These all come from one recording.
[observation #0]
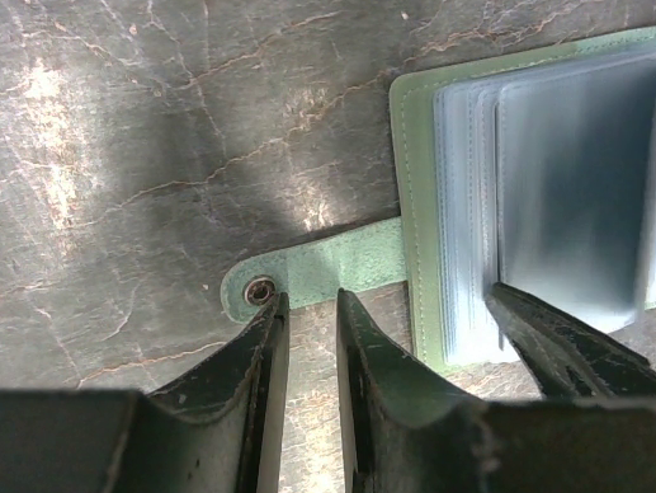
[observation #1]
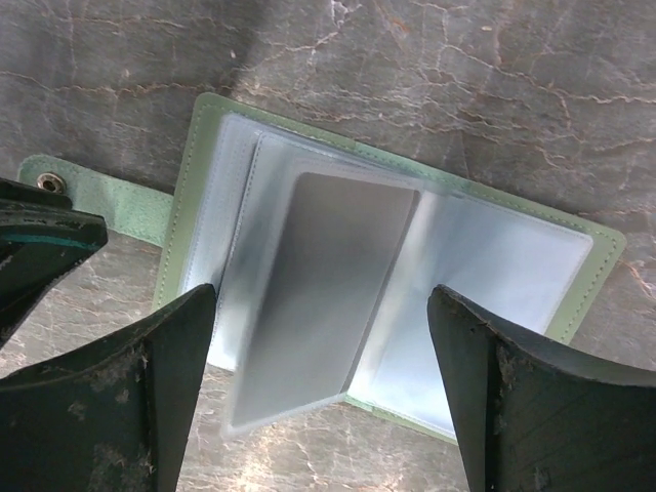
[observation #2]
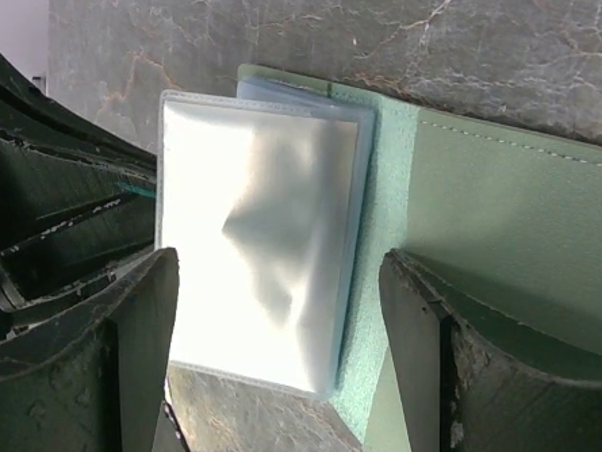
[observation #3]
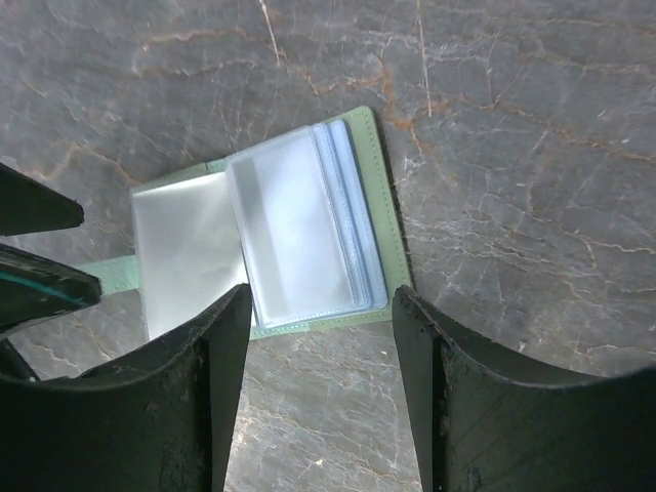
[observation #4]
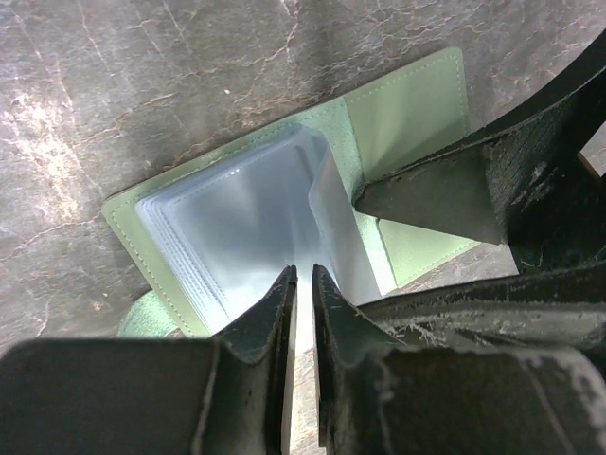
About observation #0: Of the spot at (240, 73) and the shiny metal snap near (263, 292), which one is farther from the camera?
The shiny metal snap near (263, 292).
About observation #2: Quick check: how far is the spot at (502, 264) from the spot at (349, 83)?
About 7.3 cm.
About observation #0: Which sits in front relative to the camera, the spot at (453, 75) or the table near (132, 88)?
The table near (132, 88).
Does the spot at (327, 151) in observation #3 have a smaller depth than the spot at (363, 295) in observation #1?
No.
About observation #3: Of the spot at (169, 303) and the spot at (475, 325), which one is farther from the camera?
The spot at (169, 303).
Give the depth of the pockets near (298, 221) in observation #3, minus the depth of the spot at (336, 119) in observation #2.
5.7 cm.
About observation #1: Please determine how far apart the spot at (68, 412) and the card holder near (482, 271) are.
About 14.0 cm.
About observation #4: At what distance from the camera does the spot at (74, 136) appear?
About 12.3 cm.
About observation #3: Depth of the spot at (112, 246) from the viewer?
About 27.3 cm.
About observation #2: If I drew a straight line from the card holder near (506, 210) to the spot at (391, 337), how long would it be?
About 4.6 cm.
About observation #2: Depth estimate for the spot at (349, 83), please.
About 16.2 cm.
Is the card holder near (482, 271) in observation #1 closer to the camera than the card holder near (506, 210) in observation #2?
No.
